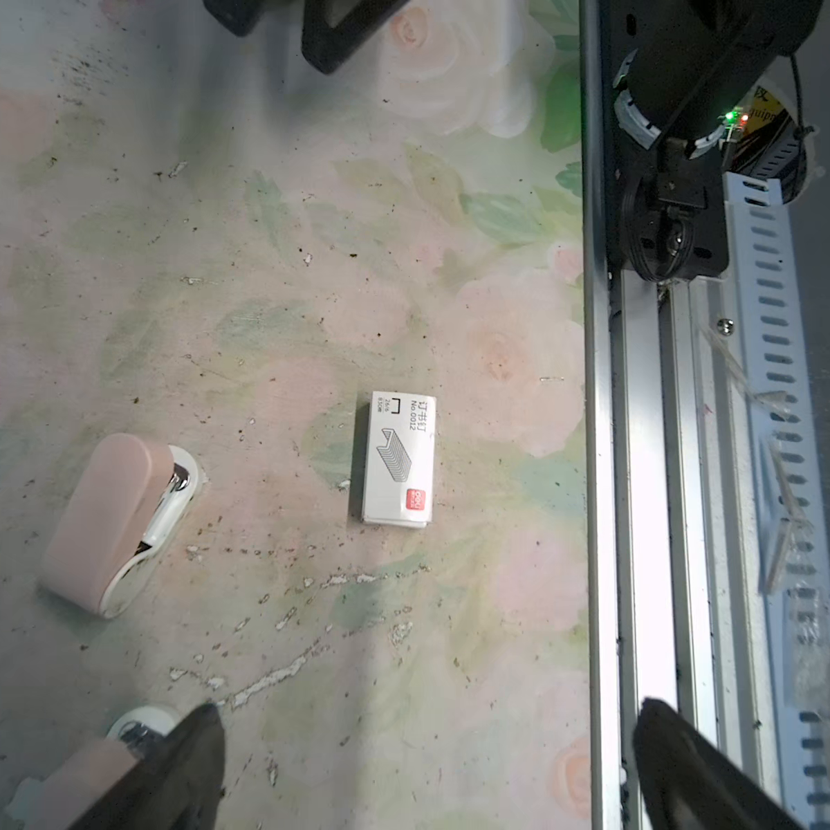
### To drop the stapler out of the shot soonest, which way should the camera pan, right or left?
Right

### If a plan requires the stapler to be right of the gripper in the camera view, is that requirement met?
No

